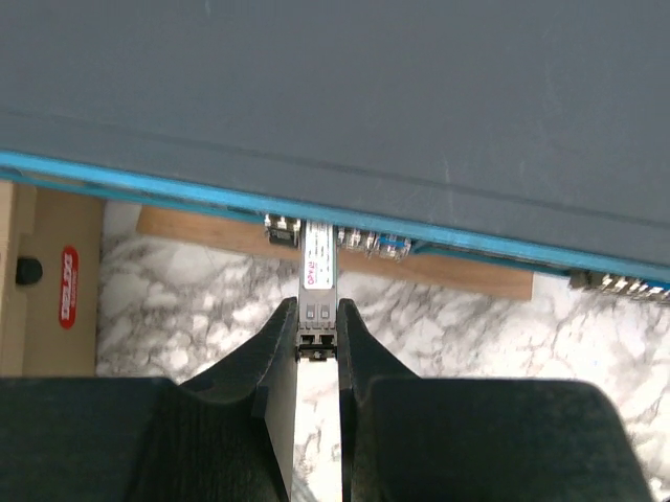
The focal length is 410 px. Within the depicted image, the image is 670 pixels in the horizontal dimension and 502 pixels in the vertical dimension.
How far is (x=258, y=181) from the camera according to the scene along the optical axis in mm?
152

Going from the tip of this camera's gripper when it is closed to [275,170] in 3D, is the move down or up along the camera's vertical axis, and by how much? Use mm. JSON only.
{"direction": "up", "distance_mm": 51}

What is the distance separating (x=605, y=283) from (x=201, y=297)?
388mm

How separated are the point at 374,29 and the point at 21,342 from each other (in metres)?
0.309

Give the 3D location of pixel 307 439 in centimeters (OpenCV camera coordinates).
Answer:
(-3.2, 19.0, 42.2)

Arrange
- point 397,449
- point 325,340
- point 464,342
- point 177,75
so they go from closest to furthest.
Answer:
point 397,449, point 325,340, point 177,75, point 464,342

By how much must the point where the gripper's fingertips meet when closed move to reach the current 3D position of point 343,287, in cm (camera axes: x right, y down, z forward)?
(1.3, 1.5, 30.5)

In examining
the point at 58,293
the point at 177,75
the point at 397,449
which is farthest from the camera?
the point at 58,293

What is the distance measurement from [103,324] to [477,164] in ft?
1.433

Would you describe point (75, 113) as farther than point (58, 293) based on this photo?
No

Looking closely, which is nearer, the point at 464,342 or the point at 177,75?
the point at 177,75

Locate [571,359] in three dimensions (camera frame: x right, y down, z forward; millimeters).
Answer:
(252, 112, 440)

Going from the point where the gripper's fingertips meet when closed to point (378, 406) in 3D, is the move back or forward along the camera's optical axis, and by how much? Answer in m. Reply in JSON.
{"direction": "back", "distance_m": 0.113}

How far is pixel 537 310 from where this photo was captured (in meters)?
0.451

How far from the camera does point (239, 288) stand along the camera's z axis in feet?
1.487

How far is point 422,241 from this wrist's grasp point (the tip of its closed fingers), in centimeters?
4.7

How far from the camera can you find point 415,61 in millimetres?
161

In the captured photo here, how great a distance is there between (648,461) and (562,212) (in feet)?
1.383

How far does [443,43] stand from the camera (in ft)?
0.533

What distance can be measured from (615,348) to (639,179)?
1.194 feet

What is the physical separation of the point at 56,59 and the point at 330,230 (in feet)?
0.408

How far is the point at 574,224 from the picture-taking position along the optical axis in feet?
0.508

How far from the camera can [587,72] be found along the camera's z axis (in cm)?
16.3

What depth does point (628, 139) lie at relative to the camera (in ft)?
0.525

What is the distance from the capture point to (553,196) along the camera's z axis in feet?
0.512

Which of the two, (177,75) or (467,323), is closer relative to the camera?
(177,75)

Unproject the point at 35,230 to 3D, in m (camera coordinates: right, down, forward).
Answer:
(-0.251, -0.021, 0.336)
